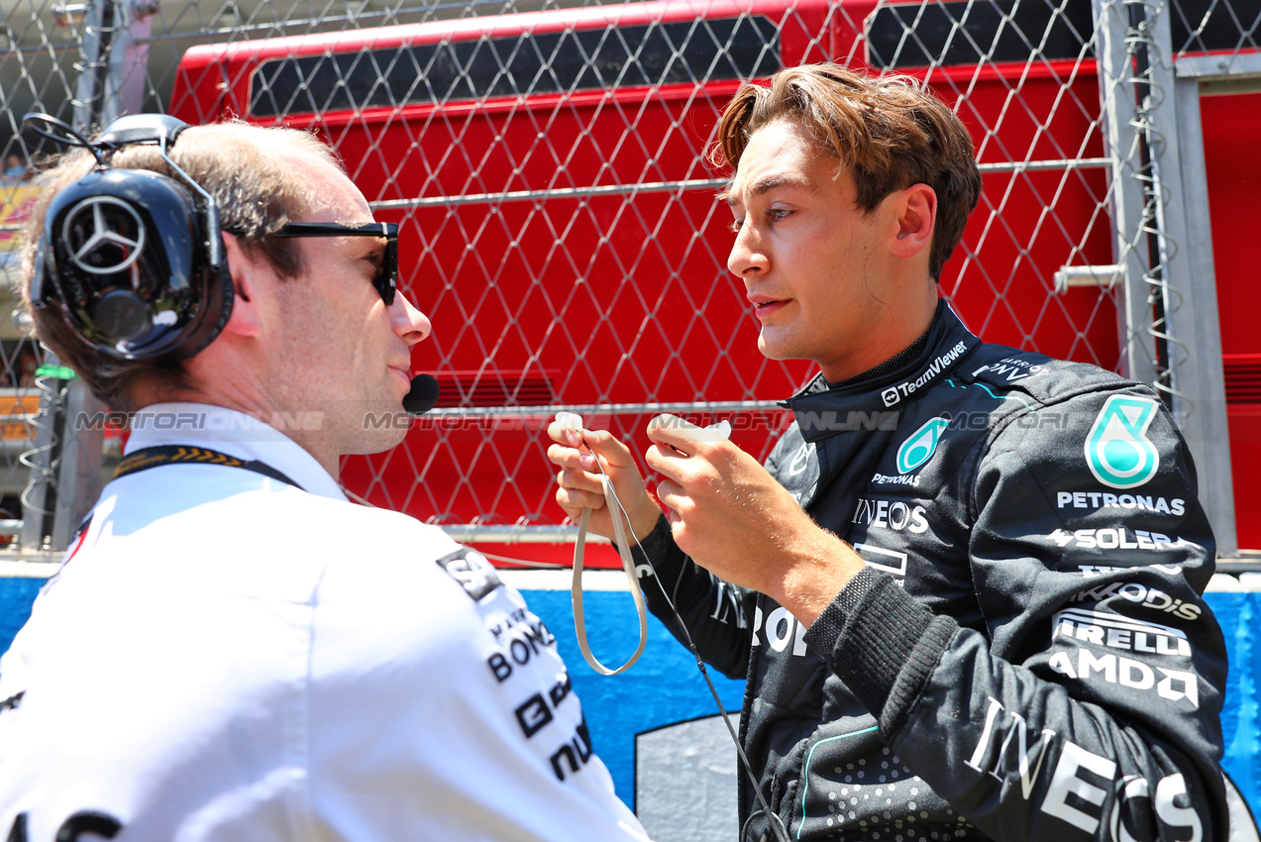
Prompt: Please report the distance between the lens and pixel [271, 299]. [mm] Tell me briefly.
Response: Depth: 666 millimetres.

Prompt: Could you estimate how far the black sunglasses is from the camera? [mm] Tell me briefly.
Response: It's roughly 707 millimetres from the lens.

Prompt: So how far is pixel [271, 299] from the black sunglasses @ [357, 231]? [mm] Tell me briefly.
Response: Around 76 millimetres.

Prompt: When you look at this photo, can you tell me which of the two, pixel [195, 703] or the ribbed cuff of race suit @ [881, 644], is positioned farther away from the camera that took it? Tell me briefly.
Response: Looks like the ribbed cuff of race suit @ [881, 644].

Prompt: What distance is the black strap from the camera at? [mm] Tell me briefly.
Response: Maybe 575 millimetres.

Prompt: Now find how far the black strap @ [192, 458] is from the black headphone @ [134, 250]. [mm] Tell me briefly.
Response: Roughly 128 millimetres.

Prompt: Depth of the black headphone from the viewer? [mm] Tell me briefly.
Response: Close to 609 millimetres.

Prompt: camera to pixel [1004, 512] distance pls
[mm] Tell me briefly.
Response: About 686 millimetres from the camera.

